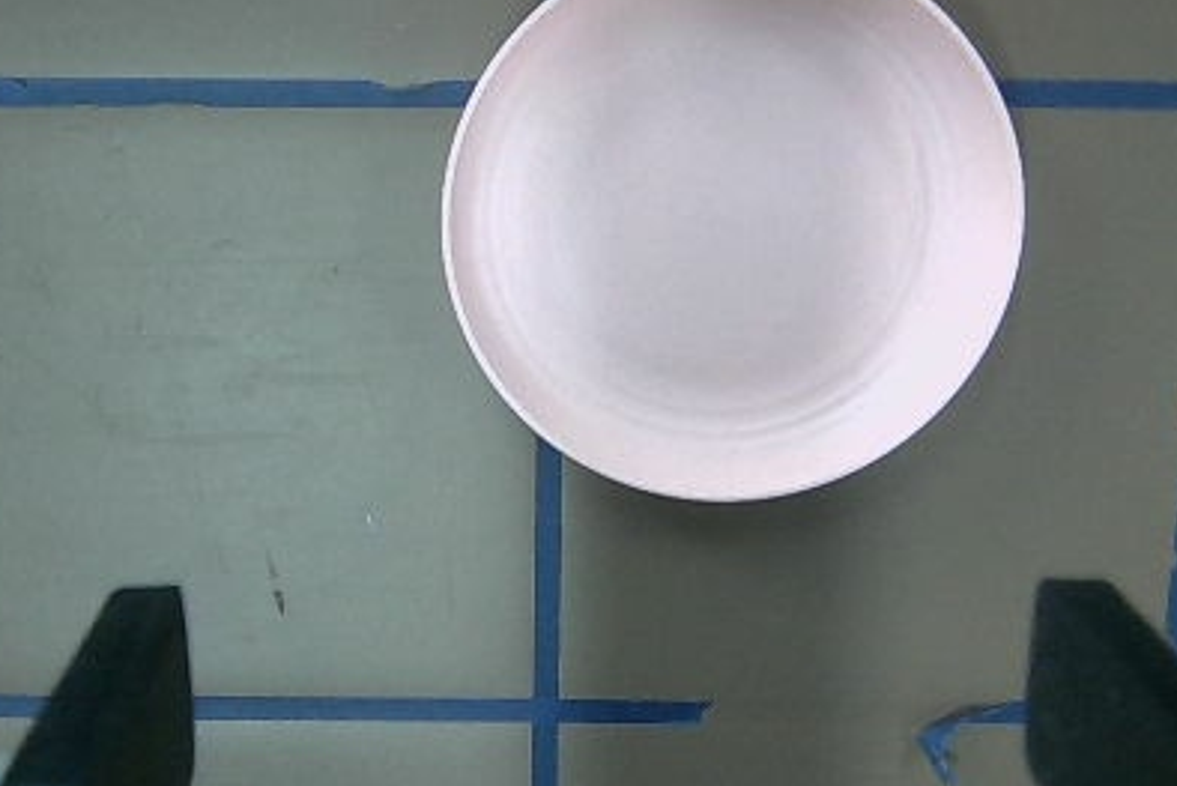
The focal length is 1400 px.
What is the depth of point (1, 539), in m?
0.525
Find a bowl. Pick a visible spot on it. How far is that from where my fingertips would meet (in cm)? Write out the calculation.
Where the fingertips would meet: pixel (605, 621), depth ≈ 15.9 cm
Bowl: pixel (736, 183), depth ≈ 49.0 cm
Forward = object depth − fingertip depth = 49.0 − 15.9 = 33.1 cm
Right of the fingertips ≈ 6.9 cm
Down from the fingertips ≈ -7.3 cm
Distance = √(forward² + right² + down²) = √(33.1² + 6.9² + (-7.3)²) = 34.6 cm
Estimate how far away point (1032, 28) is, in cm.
48.3
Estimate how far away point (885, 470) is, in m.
0.515
